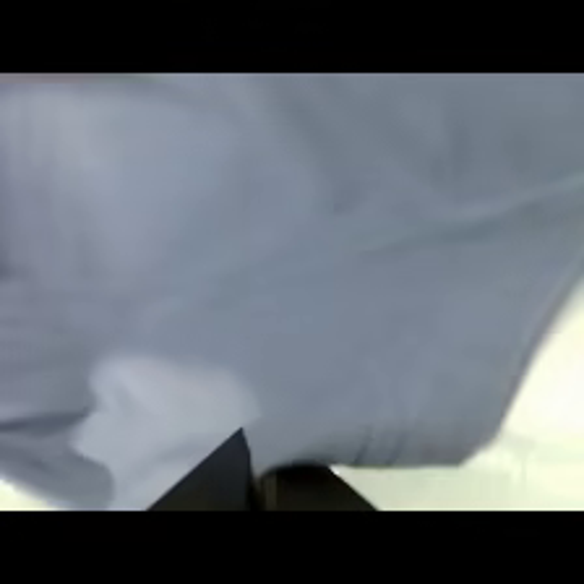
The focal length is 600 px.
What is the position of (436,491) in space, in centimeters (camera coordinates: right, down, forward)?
(10.0, 9.1, 32.5)

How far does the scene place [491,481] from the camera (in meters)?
0.302

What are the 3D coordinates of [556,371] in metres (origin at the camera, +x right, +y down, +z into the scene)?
(0.137, 0.021, 0.270)

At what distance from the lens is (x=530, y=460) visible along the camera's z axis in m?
0.287

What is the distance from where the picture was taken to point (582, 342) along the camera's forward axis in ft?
0.857

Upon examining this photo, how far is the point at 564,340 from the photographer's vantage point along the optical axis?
266mm

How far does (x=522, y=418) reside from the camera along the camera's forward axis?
285 mm

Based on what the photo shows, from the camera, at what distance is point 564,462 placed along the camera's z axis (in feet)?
0.913

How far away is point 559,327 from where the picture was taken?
26.6cm

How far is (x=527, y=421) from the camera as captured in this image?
28.4 cm

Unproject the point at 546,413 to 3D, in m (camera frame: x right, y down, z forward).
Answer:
(0.136, 0.041, 0.278)

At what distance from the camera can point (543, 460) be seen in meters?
0.284
